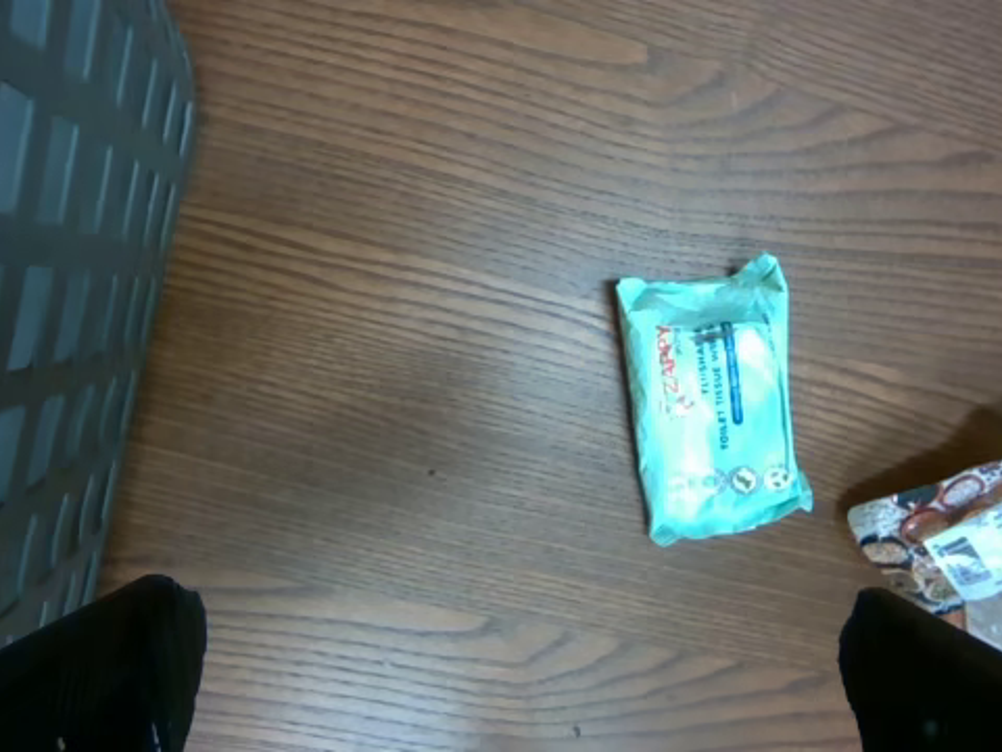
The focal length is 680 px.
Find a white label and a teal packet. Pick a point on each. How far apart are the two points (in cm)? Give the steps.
White label: pixel (994, 548), depth: about 31.1 cm
Teal packet: pixel (712, 397), depth: about 30.8 cm
Gap across the image: about 15.0 cm
Depth gap = 31.1 - 30.8 = 0.3 cm
Total distance = sqrt(gap across the image^2 + depth gap^2) = sqrt(15.0^2 + 0.3^2) = 15.0 cm
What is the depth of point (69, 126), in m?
0.167
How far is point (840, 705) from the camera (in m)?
0.360
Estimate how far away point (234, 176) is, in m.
0.303
